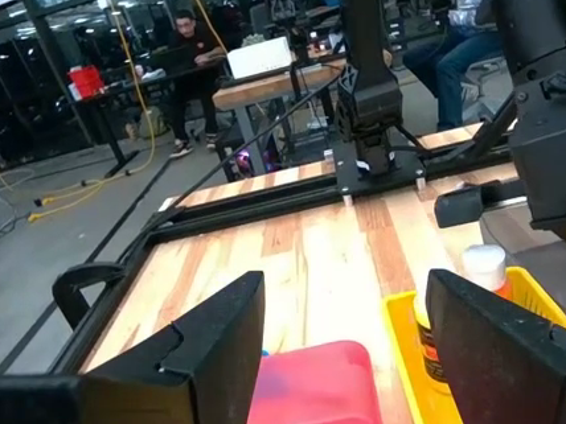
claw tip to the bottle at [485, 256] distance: 19.8 centimeters.
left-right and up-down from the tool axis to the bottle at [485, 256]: Right 10.2 centimeters / down 6.4 centimeters.
